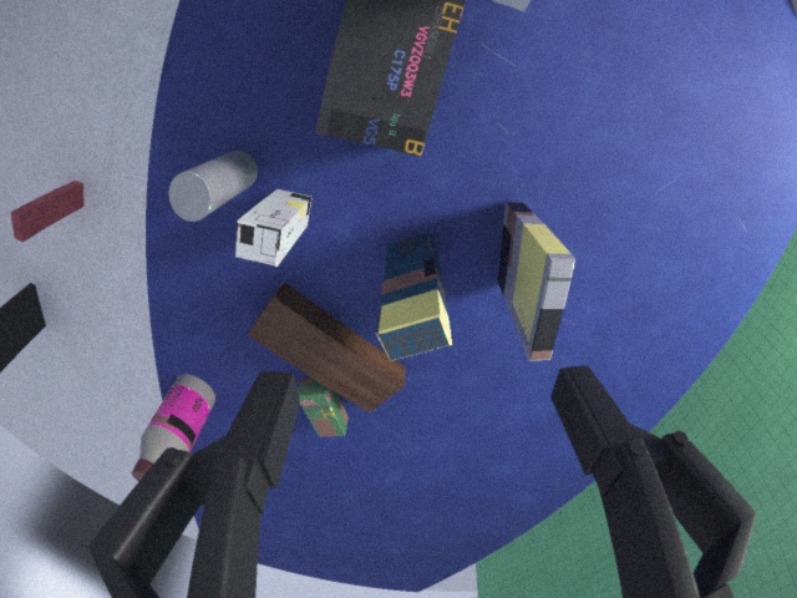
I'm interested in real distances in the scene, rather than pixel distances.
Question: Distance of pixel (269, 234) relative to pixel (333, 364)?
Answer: 0.119 m.

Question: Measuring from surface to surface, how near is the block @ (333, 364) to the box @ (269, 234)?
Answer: 0.045 m.

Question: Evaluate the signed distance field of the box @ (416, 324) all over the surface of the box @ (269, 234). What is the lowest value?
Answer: 0.053 m.

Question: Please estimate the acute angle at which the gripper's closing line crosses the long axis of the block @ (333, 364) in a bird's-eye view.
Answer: 41 degrees.

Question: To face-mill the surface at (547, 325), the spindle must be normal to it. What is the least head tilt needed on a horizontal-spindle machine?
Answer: 90 degrees.

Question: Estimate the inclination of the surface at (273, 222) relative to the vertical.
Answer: 1 degree.

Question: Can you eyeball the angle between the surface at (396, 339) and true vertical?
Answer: 90 degrees.

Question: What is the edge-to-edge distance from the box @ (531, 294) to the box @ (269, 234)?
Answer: 0.116 m.

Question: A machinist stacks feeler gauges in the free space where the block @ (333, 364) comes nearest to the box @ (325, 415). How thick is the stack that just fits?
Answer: 0.007 m.

